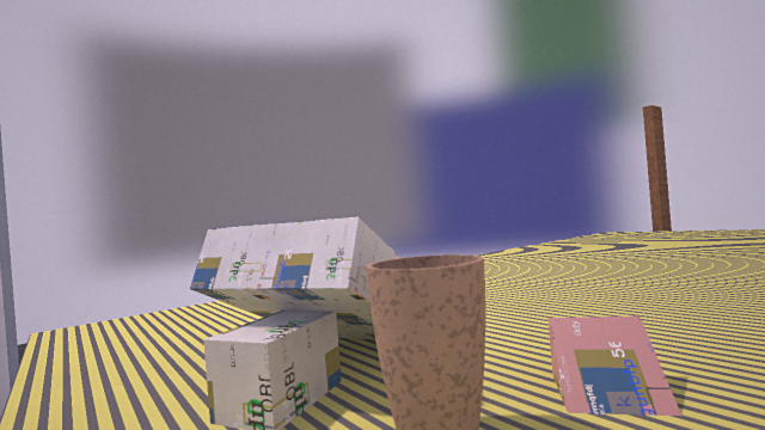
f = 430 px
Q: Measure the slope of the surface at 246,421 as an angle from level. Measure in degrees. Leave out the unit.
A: 90
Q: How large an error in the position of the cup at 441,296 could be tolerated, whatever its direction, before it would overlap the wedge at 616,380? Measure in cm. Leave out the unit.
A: 4.8
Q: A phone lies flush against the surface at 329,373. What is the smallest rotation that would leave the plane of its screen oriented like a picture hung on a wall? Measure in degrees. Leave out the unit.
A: 0
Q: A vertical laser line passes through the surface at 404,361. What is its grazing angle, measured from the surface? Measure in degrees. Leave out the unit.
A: 7
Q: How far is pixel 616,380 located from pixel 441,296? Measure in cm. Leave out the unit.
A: 11.7
